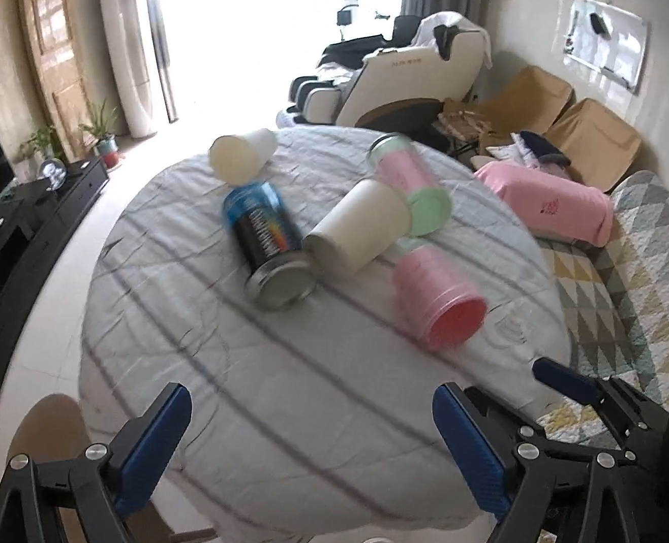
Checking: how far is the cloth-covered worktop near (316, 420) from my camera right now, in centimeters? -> Looks like 20.2 cm.
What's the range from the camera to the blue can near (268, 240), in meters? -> Close to 0.234 m.
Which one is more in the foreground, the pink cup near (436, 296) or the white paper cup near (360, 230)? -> That would be the pink cup.
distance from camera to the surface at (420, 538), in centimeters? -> 61.3 cm from the camera.
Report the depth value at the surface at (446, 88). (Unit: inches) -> I'd estimate 64.9 in.
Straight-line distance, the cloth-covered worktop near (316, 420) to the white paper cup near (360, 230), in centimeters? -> Roughly 15.7 cm.
